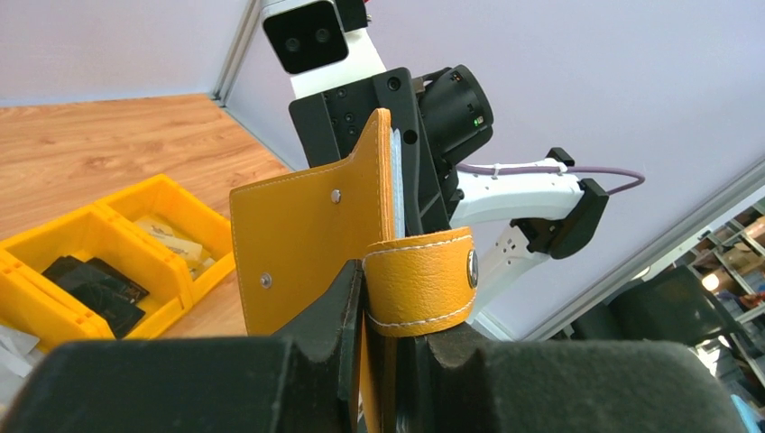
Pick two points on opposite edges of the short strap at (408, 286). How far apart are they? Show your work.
True size ~ 2.6 cm
Opposite edges: (368, 293), (475, 276)
Apparent size = sqrt((475 - 368)**2 + (293 - 276)**2) = 108 px
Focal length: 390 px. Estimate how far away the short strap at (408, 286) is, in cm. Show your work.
Depth = focal length * true size / apparent size = 390 * 2.6 / 108 = 9.4 cm
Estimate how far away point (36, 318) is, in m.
0.405
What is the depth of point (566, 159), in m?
0.475
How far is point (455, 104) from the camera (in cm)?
29.8
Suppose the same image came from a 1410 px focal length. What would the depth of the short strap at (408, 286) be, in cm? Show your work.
Depth = focal length * true size / apparent size = 1410 * 2.6 / 108 = 33.9 cm
